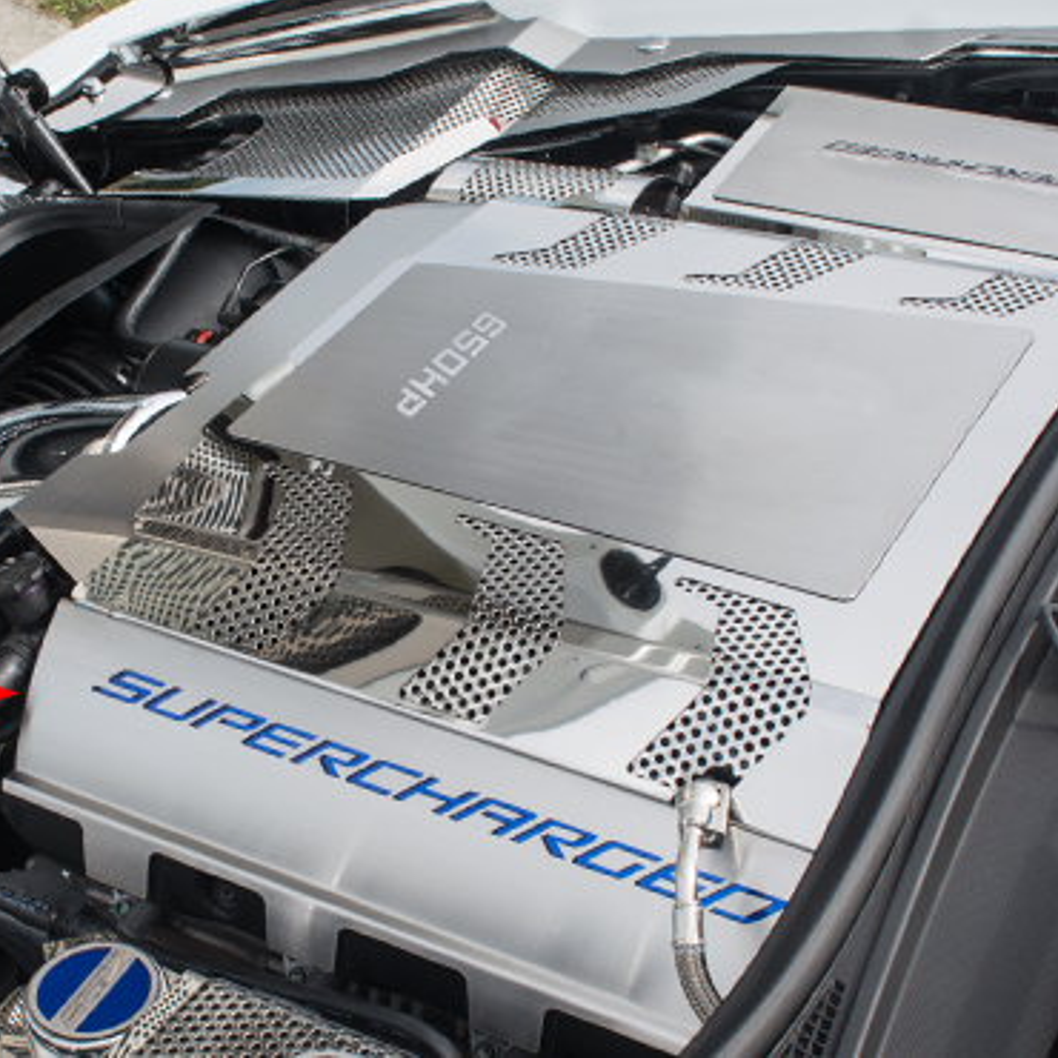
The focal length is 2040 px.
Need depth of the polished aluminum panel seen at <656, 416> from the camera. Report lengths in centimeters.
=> 109.1 cm.
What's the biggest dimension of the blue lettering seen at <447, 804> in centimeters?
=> 35.0 cm.
